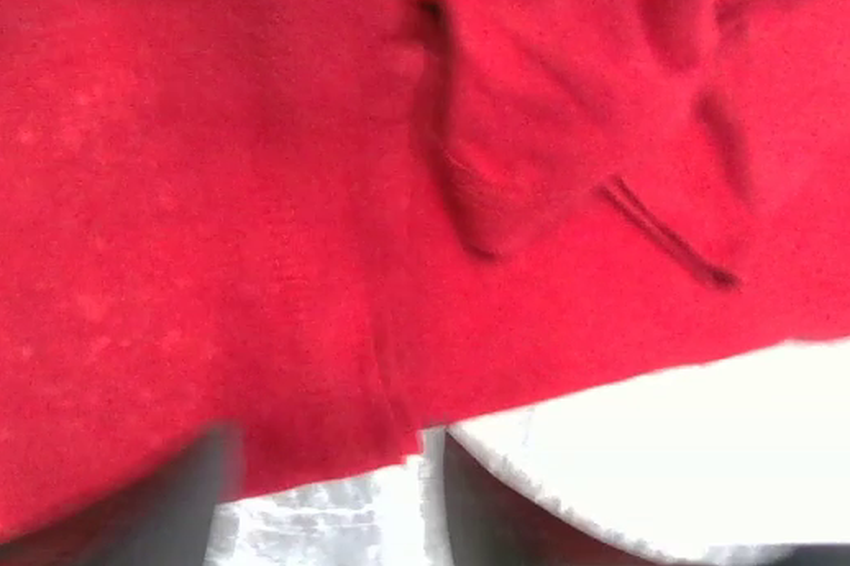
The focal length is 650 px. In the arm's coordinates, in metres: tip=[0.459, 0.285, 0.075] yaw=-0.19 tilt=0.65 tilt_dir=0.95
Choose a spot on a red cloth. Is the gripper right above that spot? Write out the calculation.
Red cloth: pixel (322, 210)
Going straight down, the gripper lands at: (283, 368)
Error right in the image: about 0.012 m
Error up in the image: about 0.047 m
Image right, in the arm's axes = (cos(yaw), sin(yaw)) = (cos(-0.19), sin(-0.19)) = (0.982, -0.189)
Image up, in the arm's axes = (-sin(yaw), cos(yaw)) = (0.189, 0.982)
Move = error right * image right + error up * image up = 0.012 * (0.982, -0.189) + 0.047 * (0.189, 0.982) = (0.021, 0.044) m
Goal = tip + move = (0.459, 0.285) + (0.021, 0.044) = (0.480, 0.329) m
Distance to move = sqrt(0.021^2 + 0.044^2) = 0.049 m
Lined up (within 0.02 m)? 0.049 >= 0.02, so no
